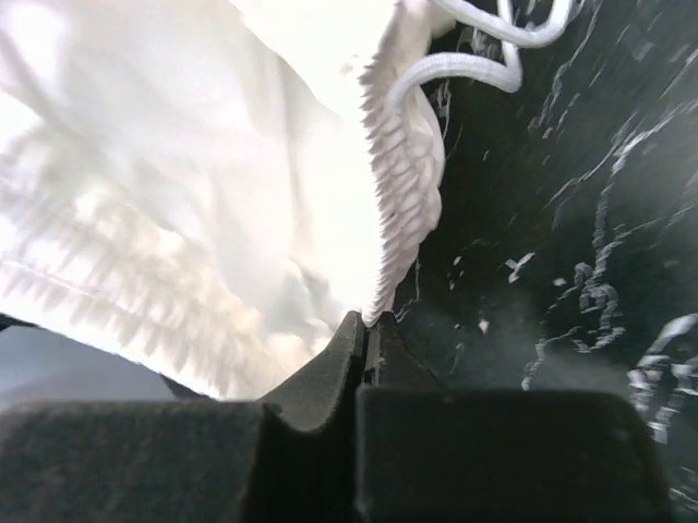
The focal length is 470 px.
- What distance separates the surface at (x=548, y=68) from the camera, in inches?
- 7.8 inches
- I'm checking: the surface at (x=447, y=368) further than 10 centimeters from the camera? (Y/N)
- Y
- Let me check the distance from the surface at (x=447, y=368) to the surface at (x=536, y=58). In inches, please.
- 6.1 inches
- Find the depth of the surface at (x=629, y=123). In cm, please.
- 18.1 centimeters
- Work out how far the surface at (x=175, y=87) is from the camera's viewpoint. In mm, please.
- 249 millimeters
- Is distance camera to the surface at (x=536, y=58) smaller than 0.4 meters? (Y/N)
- Y
